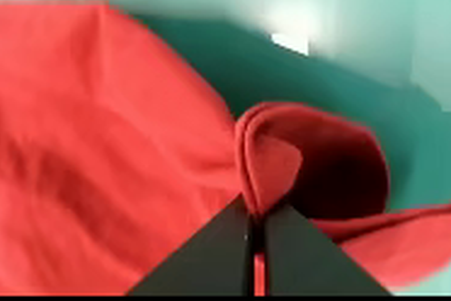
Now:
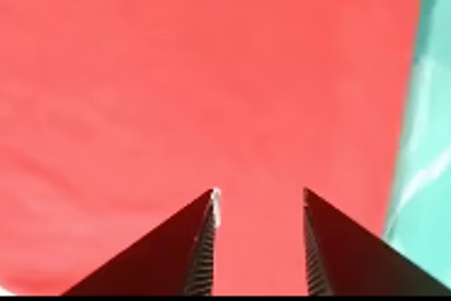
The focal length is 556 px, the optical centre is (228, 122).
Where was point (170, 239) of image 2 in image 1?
on the gripper
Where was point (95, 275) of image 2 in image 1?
on the gripper
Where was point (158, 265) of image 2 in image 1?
on the gripper
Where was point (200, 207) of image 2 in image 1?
on the gripper
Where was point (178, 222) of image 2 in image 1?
on the gripper
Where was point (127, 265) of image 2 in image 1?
on the gripper
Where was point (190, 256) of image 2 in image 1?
on the gripper
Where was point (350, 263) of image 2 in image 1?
on the gripper
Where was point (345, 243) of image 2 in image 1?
on the gripper
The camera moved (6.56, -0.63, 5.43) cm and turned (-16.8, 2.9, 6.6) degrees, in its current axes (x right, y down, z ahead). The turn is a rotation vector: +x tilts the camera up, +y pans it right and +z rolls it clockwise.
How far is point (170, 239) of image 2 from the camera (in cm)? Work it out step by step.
In image 1: it moves with the camera, so can't triangulate
Depth ≈ 13.1 cm
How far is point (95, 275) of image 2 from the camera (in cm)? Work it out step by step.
In image 1: it moves with the camera, so can't triangulate
Depth ≈ 11.3 cm
